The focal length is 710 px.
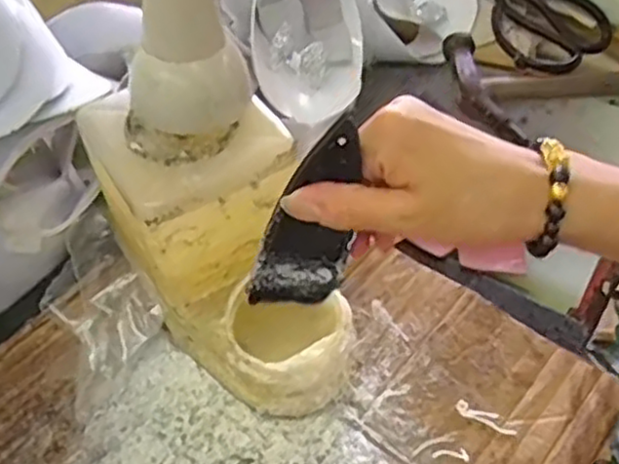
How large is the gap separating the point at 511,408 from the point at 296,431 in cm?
12.7

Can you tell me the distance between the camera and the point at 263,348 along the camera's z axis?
1.415 ft

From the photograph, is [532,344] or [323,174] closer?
[323,174]

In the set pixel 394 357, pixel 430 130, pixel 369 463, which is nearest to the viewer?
pixel 430 130

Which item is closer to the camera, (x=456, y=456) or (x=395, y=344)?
(x=456, y=456)

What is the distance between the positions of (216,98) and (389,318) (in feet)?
0.581

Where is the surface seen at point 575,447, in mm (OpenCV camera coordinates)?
(150, 122, 395)

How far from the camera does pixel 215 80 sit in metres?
0.404

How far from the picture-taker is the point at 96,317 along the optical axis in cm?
45.7

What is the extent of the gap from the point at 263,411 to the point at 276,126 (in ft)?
0.552

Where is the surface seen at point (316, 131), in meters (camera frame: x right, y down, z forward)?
(0.005, -0.074, 0.521)

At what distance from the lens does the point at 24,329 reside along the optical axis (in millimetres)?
471

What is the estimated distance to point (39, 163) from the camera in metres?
0.545

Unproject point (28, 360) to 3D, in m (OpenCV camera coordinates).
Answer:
(-0.178, 0.081, 0.457)

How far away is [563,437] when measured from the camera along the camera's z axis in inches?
15.78

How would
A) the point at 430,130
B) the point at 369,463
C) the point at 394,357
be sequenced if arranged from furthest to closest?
the point at 394,357 > the point at 369,463 > the point at 430,130

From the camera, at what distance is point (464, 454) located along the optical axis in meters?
0.399

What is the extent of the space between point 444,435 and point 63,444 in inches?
8.74

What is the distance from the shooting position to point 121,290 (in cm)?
46.5

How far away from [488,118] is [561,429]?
267 mm

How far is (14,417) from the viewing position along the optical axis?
0.433 meters

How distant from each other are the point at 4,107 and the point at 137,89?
8.2cm

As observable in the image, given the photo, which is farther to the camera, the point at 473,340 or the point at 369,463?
the point at 473,340
